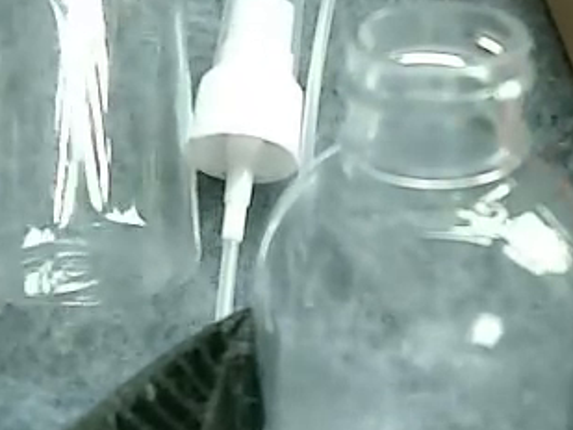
Check which of the spot at (568, 345) and the spot at (141, 332) is farther from the camera. Return JSON.

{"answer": "spot at (141, 332)"}

What's the camera depth reading for the spot at (15, 34) (millimeters)? Return JSON.

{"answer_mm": 161}

what depth is the spot at (149, 325) at
Give it in millimeters. Return JSON.

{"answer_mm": 170}

I'd like the distance from the camera to the spot at (325, 388). Give it in millimeters. Return JSON.

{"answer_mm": 110}

what depth is the spot at (514, 319) at
Give it in millimeters. Return JSON.

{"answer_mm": 103}

The spot at (141, 332) from the spot at (568, 345), distance (millimeters)? Return JSON.

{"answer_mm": 92}

